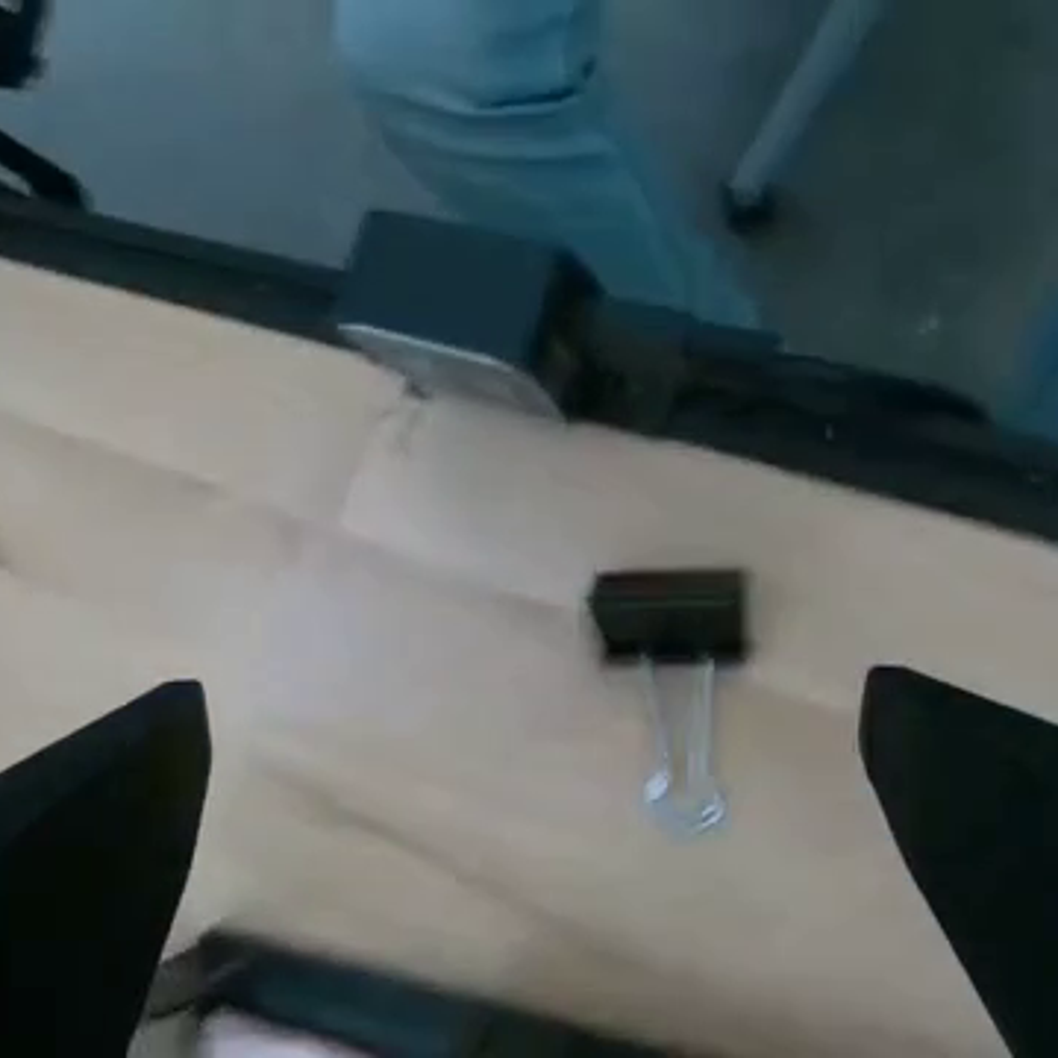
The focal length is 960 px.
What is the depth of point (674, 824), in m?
0.206
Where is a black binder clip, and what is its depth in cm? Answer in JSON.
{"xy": [671, 612], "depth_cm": 20.2}
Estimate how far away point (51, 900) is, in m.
0.073
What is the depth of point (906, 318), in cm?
68.4
